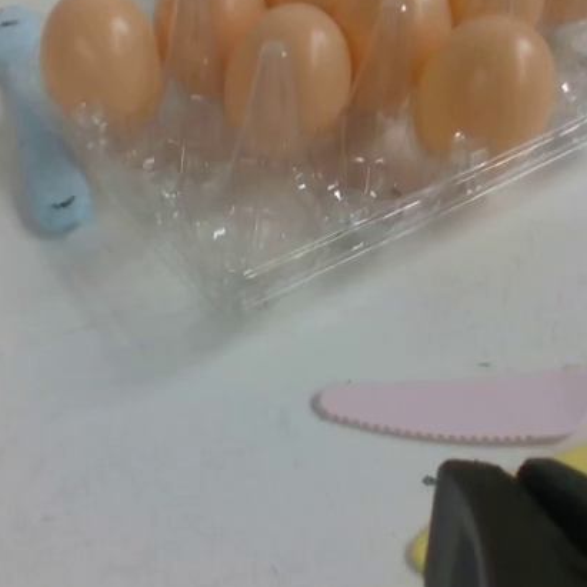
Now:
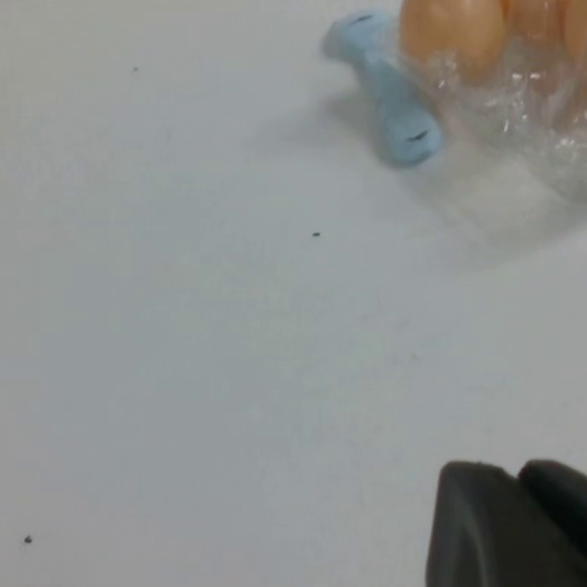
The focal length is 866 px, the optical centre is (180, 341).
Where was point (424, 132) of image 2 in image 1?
[72, 197]
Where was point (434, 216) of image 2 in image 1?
[79, 311]
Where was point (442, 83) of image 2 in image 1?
[89, 145]
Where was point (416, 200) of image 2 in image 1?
[59, 286]
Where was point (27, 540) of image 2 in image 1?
out of view
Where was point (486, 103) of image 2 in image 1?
[138, 175]
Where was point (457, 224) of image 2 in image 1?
[104, 326]
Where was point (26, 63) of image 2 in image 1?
out of view
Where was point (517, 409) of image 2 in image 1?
out of view
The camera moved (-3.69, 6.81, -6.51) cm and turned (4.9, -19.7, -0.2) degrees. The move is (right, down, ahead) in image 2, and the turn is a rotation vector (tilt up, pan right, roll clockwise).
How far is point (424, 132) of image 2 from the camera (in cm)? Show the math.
Match in image 1: (72, 197)
Lens distortion: small
Corrected for the turn = (72, 197) rotated by (-4.9, 19.7, 0.2) degrees = (374, 271)
Disparity in y = 271 - 132 = 139 px
Pixels from centre = 271 - 341 = -70 px
Depth = (focal length · move down - pixels from centre · move ahead) / disparity = (866 · 6.81 - (-70) · (-6.51)) / 139 = (5897.46 - 455.7) / 139 = 5441.76 / 139 = 39.1 cm
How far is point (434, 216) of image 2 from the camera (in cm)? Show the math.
Match in image 1: (79, 311)
Lens distortion: small
Corrected for the turn = (79, 311) rotated by (-4.9, 19.7, 0.2) degrees = (381, 386)
Disparity in y = 386 - 216 = 170 px
Pixels from centre = 386 - 341 = 45 px
Depth = (focal length · move down - pixels from centre · move ahead) / disparity = (866 · 6.81 - 45 · (-6.51)) / 170 = (5897.46 - (-292.95)) / 170 = 6190.41 / 170 = 36.4 cm
